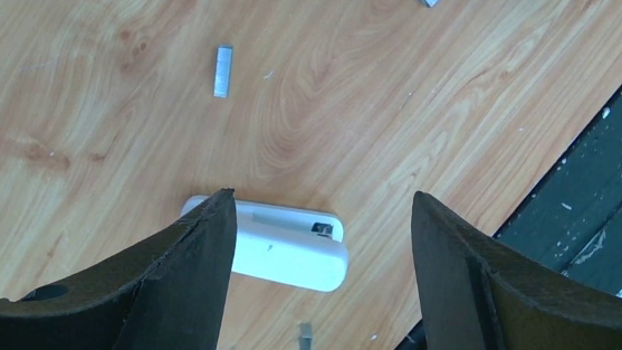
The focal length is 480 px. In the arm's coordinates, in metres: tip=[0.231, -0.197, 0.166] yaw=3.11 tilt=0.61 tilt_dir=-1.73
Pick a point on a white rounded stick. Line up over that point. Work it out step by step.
White rounded stick: pixel (289, 252)
Going straight down, the gripper lands at: (300, 97)
Error right in the picture ≈ -0.008 m
Error up in the picture ≈ -0.081 m
Picture right, in the arm's axes = (cos(yaw), sin(yaw)) = (cos(3.11), sin(3.11)) = (-1.000, 0.032)
Picture up, in the arm's axes = (-sin(yaw), cos(yaw)) = (-0.032, -1.000)
Move = error right × picture right + error up × picture up = -0.008 × (-1.000, 0.032) + (-0.081) × (-0.032, -1.000) = (0.011, 0.081) m
Goal = tip + move = (0.231, -0.197) + (0.011, 0.081) = (0.242, -0.116) m
Distance to move = √(0.011² + 0.081²) = 0.082 m
Lined up to begin with (within 0.02 m)? 0.082 ≥ 0.02, so no
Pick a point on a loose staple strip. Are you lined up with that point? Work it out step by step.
Loose staple strip: pixel (223, 72)
Going straight down, the gripper lands at: (300, 97)
Error right in the picture ≈ -0.045 m
Error up in the picture ≈ 0.018 m
Picture right, in the arm's axes = (cos(yaw), sin(yaw)) = (cos(3.11), sin(3.11)) = (-1.000, 0.032)
Picture up, in the arm's axes = (-sin(yaw), cos(yaw)) = (-0.032, -1.000)
Move = error right × picture right + error up × picture up = -0.045 × (-1.000, 0.032) + 0.018 × (-0.032, -1.000) = (0.044, -0.019) m
Goal = tip + move = (0.231, -0.197) + (0.044, -0.019) = (0.275, -0.216) m
Distance to move = √(0.044² + (-0.019)²) = 0.048 m
Lined up (within 0.02 m)? 0.048 ≥ 0.02, so no
